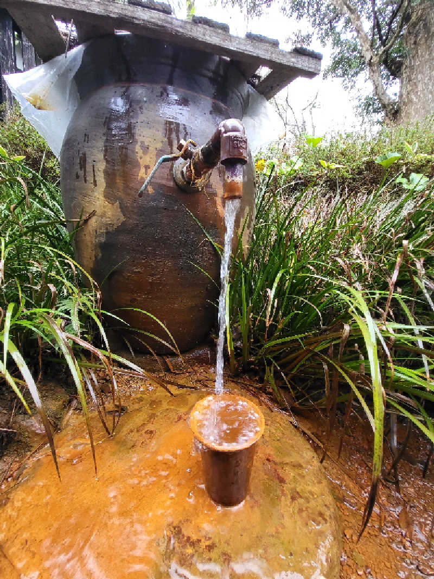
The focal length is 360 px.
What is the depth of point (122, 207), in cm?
69.2
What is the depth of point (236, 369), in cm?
72.2
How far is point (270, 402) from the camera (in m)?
0.667
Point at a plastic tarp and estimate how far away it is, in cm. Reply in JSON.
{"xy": [62, 102], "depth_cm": 78.0}
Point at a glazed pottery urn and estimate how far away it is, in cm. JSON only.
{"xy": [166, 215], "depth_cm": 70.0}
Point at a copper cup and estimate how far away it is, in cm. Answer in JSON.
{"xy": [227, 444], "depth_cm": 42.3}
